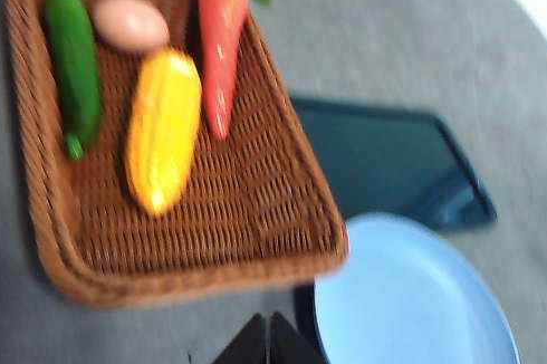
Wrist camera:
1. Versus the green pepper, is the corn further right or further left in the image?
right
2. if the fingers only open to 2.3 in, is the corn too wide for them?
nope
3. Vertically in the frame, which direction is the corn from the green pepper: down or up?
down
